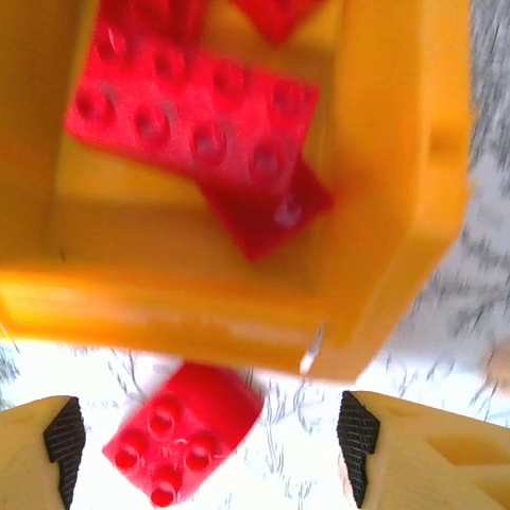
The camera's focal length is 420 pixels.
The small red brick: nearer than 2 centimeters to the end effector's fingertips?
no
